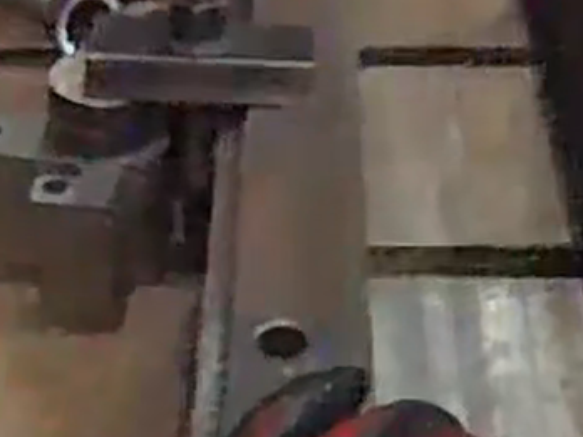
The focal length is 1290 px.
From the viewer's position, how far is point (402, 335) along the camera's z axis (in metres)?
0.479

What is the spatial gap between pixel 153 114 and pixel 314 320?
13.5 cm

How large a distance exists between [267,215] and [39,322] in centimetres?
11.4

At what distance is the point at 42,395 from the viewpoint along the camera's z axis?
1.464 feet

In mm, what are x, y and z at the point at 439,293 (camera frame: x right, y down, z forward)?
(55, 29, 497)

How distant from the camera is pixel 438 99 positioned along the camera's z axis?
1.929ft

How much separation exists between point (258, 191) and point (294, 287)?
4.6 centimetres

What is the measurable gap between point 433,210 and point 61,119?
0.154 meters

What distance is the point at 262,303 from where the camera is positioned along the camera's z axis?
1.241 feet

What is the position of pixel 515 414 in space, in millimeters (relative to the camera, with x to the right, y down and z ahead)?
(76, 67, 454)

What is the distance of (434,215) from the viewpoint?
1.715ft

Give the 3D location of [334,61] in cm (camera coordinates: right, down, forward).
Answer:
(1.5, -5.6, 46.9)

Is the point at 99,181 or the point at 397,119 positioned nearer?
the point at 99,181

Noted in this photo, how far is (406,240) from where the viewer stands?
51.2 centimetres

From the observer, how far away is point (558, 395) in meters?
0.463

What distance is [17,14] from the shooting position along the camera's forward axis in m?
0.652

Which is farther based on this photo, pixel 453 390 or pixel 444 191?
pixel 444 191

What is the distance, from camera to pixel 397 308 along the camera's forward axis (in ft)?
1.602

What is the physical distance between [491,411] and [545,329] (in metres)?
0.048

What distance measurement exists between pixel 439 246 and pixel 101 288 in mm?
135

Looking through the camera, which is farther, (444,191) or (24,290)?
(444,191)
